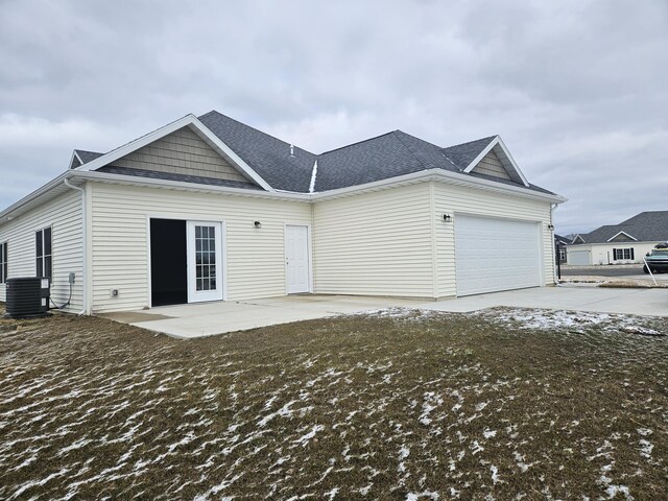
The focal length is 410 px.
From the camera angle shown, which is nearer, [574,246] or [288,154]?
[288,154]

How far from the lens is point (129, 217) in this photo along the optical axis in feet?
29.8

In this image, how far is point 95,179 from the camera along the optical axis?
8.38 metres

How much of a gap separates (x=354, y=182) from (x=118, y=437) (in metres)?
9.76

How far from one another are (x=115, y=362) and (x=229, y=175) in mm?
7374

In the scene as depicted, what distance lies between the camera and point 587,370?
12.4ft

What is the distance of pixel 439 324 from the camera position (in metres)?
6.13

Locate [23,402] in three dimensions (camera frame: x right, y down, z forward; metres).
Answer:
(-2.55, 1.25, 3.35)

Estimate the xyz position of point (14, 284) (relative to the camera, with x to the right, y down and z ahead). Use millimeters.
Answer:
(-6563, 696, 8352)

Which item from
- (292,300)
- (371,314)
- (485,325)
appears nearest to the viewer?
(485,325)

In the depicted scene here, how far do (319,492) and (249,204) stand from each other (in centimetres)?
969

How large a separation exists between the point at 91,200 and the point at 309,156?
362 inches

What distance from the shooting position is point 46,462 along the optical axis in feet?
8.07

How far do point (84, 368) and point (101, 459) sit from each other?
2.12m

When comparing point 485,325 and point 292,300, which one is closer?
point 485,325

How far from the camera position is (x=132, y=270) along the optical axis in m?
9.09

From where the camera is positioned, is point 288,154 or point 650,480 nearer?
point 650,480

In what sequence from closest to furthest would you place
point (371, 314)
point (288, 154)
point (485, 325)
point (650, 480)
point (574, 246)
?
1. point (650, 480)
2. point (485, 325)
3. point (371, 314)
4. point (288, 154)
5. point (574, 246)

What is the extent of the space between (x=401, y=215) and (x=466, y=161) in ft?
9.56

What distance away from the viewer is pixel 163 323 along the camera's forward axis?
22.6 ft

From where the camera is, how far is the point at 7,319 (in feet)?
27.4

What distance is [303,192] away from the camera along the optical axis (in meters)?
12.6

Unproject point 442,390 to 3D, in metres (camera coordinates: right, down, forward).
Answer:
(0.89, 1.15, 3.34)
